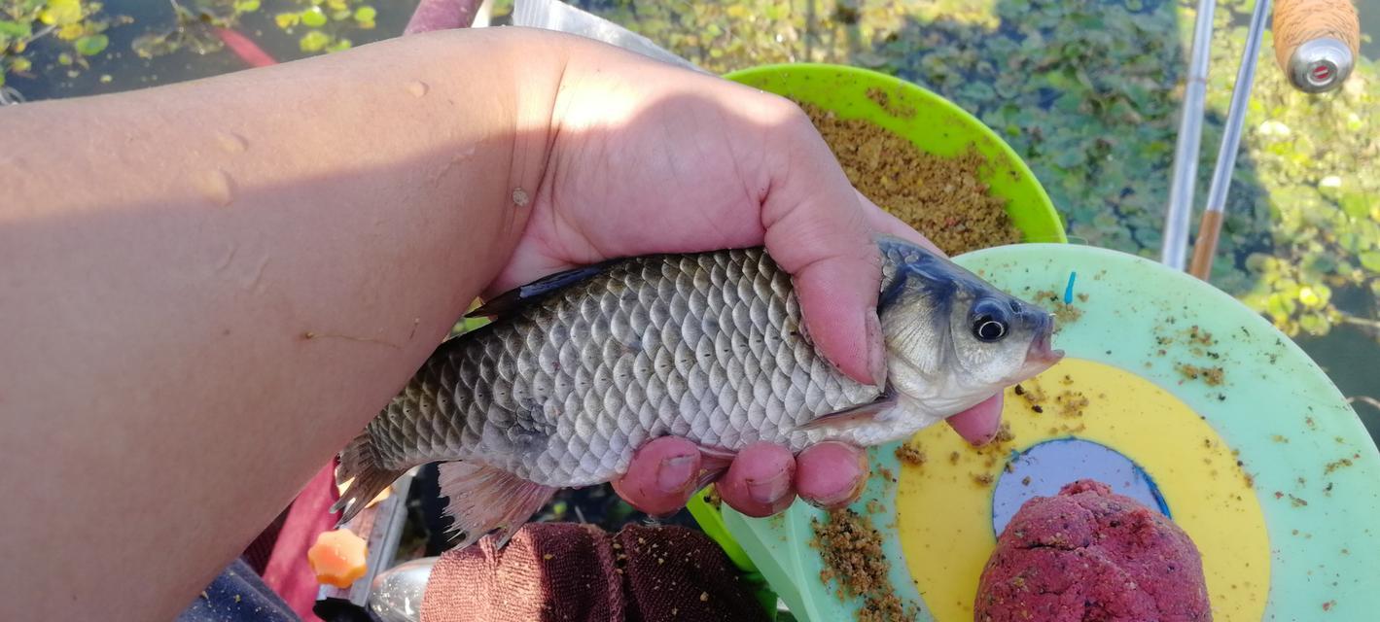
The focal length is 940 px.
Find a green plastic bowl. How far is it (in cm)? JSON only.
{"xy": [918, 127], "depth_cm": 32.1}
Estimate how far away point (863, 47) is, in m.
0.423
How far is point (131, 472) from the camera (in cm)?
13.9
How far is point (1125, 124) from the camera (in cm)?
39.0
